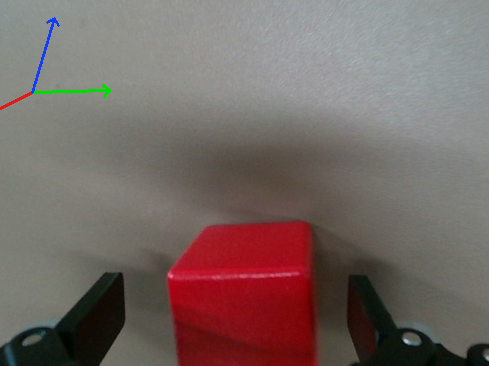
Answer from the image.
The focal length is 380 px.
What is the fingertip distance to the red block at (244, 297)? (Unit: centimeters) 3.9 cm
